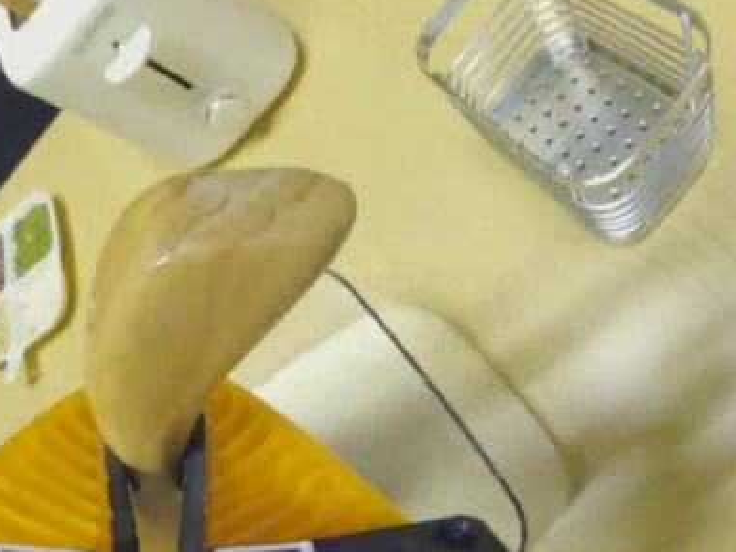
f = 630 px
Q1. Find the depth of the surface at <304, 510>. [meters] Answer in a sentence.
A1. The surface at <304, 510> is at a depth of 0.103 meters.

Q2. Estimate the real-world distance between the surface at <247, 33> and the surface at <148, 333>. [meters] Answer in a sentence.
A2. The straight-line distance between the surface at <247, 33> and the surface at <148, 333> is 0.300 meters.

Q3. what is distance of the surface at <385, 14> to the camera
[meters] Answer in a sentence.
A3. Seen from the camera, the surface at <385, 14> lies at a depth of 0.374 meters.

Q4. Is the surface at <366, 21> farther from the camera than the surface at <331, 394>?
A4. yes

Q5. Is distance camera to the surface at <148, 333> smaller than 0.064 meters?
A5. no

Q6. Tell me the distance from the camera to the surface at <247, 33>. [meters] Answer in a sentence.
A6. The range from the camera to the surface at <247, 33> is 0.333 meters.

Q7. The surface at <411, 402> is how far from the camera? [meters] Answer in a sentence.
A7. The scene depth at the surface at <411, 402> is 0.298 meters.

